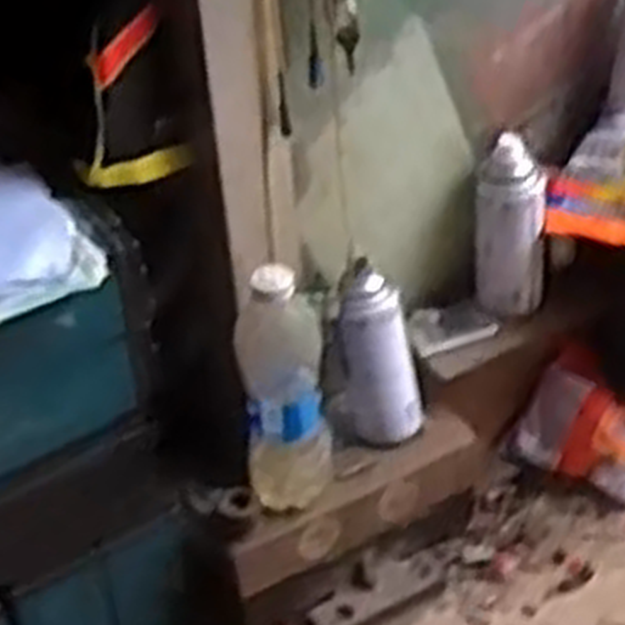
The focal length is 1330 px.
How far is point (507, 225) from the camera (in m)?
1.131
